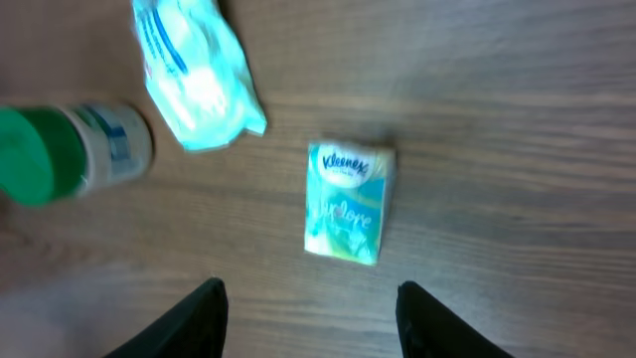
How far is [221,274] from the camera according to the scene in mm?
291

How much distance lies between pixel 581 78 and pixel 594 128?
2.9 cm

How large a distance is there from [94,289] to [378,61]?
384 mm

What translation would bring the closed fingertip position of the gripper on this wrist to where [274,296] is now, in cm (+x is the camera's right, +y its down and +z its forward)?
(-3.5, 6.8, 18.3)

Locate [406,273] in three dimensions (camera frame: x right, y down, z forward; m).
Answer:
(0.066, 0.069, 0.232)

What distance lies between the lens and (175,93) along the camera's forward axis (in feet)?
0.724

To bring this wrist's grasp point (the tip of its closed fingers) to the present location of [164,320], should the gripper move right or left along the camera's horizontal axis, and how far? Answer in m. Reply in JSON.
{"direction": "left", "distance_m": 0.031}

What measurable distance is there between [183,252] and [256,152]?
0.129 m

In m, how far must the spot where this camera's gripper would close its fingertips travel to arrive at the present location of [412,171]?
0.138

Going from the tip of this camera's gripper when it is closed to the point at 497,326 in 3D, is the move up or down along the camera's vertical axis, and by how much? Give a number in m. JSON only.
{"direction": "down", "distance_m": 0.068}

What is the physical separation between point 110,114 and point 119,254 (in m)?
0.159

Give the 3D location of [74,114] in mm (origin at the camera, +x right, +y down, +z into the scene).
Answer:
(-165, -43, 219)

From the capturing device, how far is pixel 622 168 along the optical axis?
174 mm

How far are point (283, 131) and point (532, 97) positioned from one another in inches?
6.09

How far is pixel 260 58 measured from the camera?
0.225 meters

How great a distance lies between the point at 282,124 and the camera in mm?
232

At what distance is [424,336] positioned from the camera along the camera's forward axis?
0.073 meters

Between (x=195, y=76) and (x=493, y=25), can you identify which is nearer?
(x=493, y=25)

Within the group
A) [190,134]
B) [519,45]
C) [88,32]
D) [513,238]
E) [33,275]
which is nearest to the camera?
[519,45]

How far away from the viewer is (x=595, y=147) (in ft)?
0.575

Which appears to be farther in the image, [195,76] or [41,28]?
[41,28]

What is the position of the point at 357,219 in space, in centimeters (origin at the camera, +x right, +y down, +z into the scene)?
(2.3, 2.3, 17.8)

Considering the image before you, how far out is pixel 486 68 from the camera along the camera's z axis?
182mm

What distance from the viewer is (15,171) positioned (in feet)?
0.696

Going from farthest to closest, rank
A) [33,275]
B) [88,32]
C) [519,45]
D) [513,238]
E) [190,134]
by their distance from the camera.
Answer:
[33,275] > [88,32] > [190,134] > [513,238] > [519,45]

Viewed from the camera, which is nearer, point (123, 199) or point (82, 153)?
point (82, 153)

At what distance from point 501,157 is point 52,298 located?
0.507m
